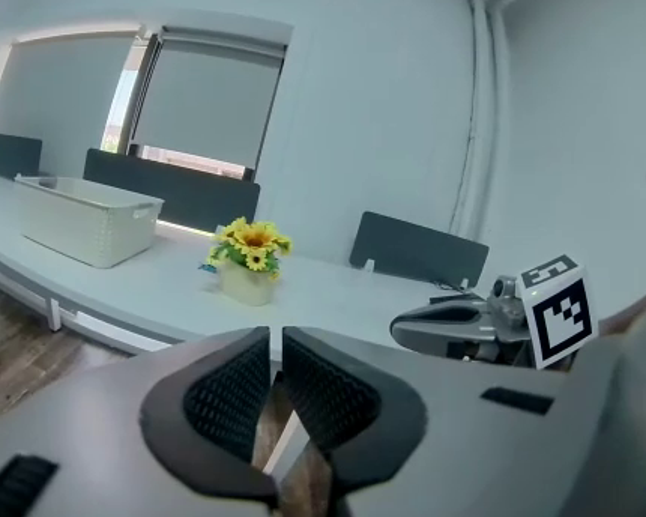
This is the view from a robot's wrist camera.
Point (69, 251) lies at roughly twelve inches from the camera.
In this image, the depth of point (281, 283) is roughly twenty-five inches.
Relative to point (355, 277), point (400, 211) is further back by nine inches.
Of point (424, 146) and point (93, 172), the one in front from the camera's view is point (93, 172).
